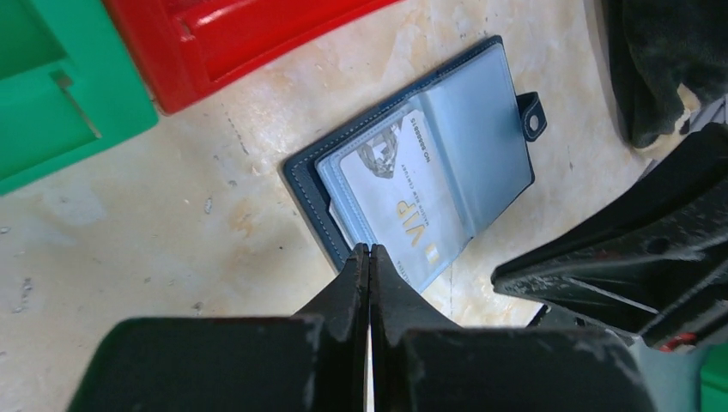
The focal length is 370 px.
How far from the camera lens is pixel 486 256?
25.3cm

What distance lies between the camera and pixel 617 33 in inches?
11.65

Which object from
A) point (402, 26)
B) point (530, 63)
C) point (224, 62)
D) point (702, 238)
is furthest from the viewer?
point (530, 63)

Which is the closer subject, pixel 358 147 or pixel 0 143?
pixel 0 143

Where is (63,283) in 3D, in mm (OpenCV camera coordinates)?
(-103, 26, 123)

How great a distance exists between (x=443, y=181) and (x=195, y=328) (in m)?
0.185

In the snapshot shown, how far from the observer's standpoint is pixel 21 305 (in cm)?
11.8

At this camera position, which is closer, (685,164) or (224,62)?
(224,62)

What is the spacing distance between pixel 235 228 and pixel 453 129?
12.6 centimetres

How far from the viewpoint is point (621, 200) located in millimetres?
187

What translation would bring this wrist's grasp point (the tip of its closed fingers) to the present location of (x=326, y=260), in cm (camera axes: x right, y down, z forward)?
(-2.1, 0.7, 3.1)

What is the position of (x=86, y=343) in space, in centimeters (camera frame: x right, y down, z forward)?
(-10.0, 4.9, 12.9)

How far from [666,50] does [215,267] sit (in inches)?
13.42

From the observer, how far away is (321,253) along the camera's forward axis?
0.178 meters

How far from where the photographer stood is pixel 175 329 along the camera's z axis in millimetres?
33

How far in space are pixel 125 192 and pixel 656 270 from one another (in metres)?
0.239

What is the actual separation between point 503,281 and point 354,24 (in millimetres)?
154

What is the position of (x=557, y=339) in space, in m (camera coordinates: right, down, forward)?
(0.016, 0.012, 0.032)

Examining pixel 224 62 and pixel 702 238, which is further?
pixel 702 238

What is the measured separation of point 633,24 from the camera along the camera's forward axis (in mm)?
276

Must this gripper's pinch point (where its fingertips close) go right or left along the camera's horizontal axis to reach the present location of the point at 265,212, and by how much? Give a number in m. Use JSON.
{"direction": "left", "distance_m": 0.045}

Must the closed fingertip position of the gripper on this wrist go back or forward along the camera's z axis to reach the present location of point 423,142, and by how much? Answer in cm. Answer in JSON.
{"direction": "forward", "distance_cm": 4.6}

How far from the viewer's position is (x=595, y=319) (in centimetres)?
20.3

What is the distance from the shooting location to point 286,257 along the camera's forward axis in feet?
0.553

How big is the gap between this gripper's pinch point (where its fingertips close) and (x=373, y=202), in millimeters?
38

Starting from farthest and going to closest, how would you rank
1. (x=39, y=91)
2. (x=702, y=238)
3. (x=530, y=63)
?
(x=530, y=63) > (x=702, y=238) > (x=39, y=91)
